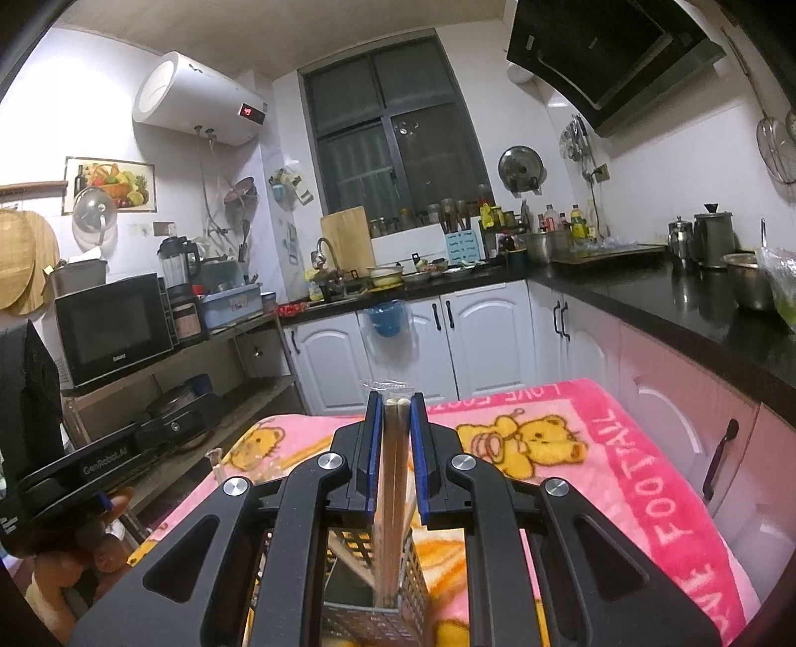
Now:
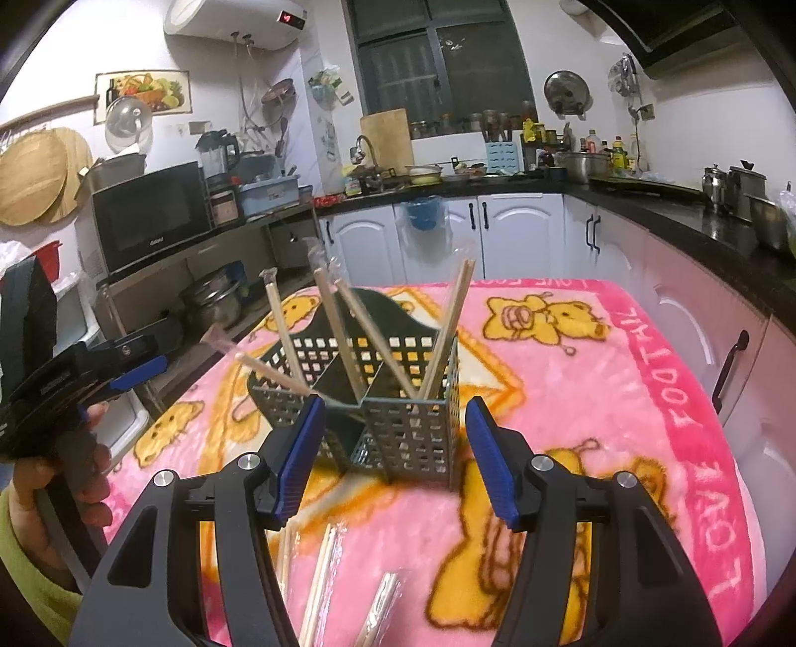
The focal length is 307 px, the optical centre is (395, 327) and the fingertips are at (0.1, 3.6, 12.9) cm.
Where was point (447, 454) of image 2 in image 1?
[414, 629]
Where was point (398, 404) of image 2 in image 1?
[354, 609]
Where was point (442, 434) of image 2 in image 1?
[403, 624]
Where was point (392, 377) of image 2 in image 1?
[349, 566]
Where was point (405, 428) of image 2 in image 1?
[364, 620]
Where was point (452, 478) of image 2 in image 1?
[423, 644]
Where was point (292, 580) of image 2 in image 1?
out of view
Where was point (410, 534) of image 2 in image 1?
out of view
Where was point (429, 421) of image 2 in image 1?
[387, 618]
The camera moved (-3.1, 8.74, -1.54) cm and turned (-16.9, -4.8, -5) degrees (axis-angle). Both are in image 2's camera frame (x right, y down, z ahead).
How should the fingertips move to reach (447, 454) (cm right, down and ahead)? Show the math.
Same point in image 1: (414, 629)
Lens distortion: too large to triangulate
Estimated depth ≈ 22.2 cm
Right of the camera ≈ 4.1 cm
Down from the camera ≈ 9.9 cm
Offset = (right, down, depth) - fingertips = (4.1, 9.9, 22.2) - (0.1, 3.6, 12.9) = (4.0, 6.3, 9.3) cm
Between the fingers? no
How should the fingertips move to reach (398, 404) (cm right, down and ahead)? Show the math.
Same point in image 1: (354, 609)
Lens distortion: too large to triangulate
Estimated depth ≈ 20.7 cm
Right of the camera = (x - centre x) * depth / focal length = (398 - 395) * 20.7 / 307 = 0.2 cm
Down from the camera = (y - centre y) * depth / focal length = (404 - 327) * 20.7 / 307 = 5.2 cm
Offset = (right, down, depth) - fingertips = (0.2, 5.2, 20.7) - (0.1, 3.6, 12.9) = (0.1, 1.6, 7.8) cm
Between the fingers? no
